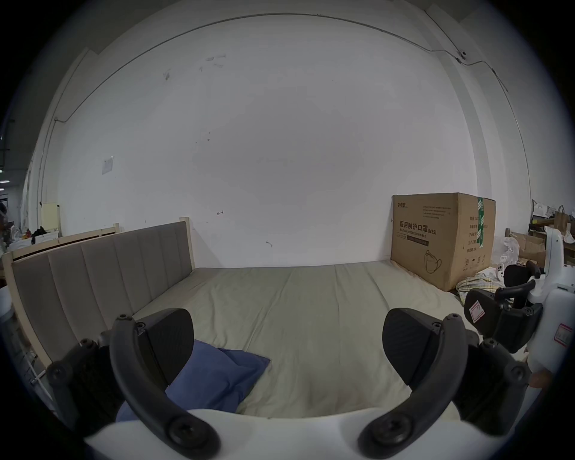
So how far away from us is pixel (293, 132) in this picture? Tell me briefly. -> Along the camera's viewing axis, pixel (293, 132) is 103.3 cm out.
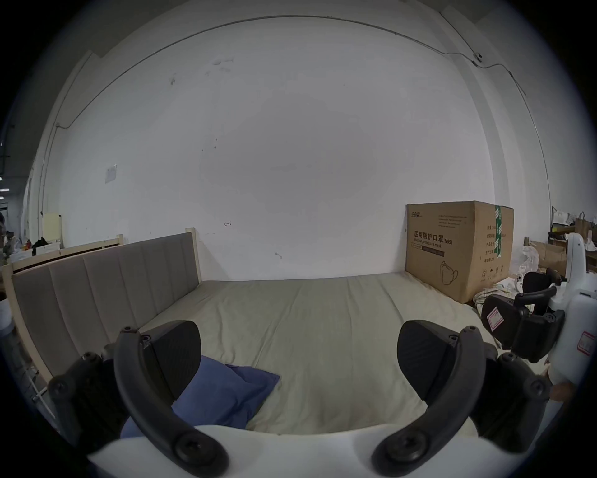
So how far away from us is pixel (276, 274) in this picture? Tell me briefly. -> Along the camera's viewing axis, pixel (276, 274) is 115.8 cm out.
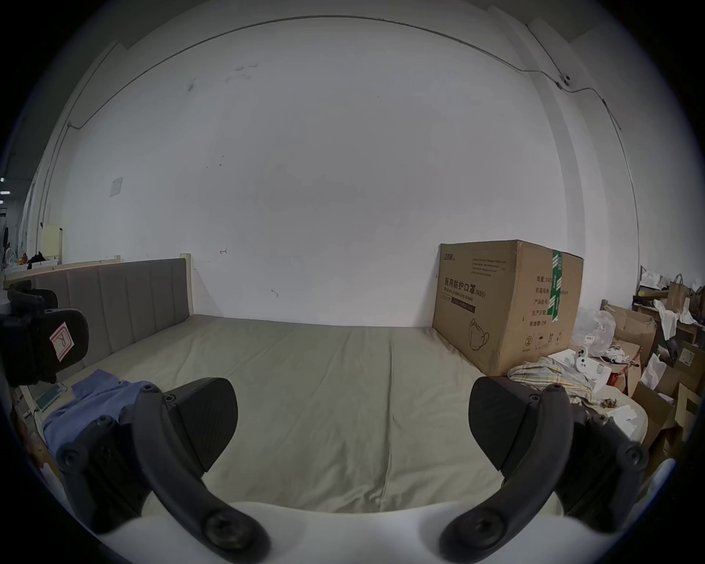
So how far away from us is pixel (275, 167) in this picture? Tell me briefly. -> Along the camera's viewing axis, pixel (275, 167) is 100.8 cm out.
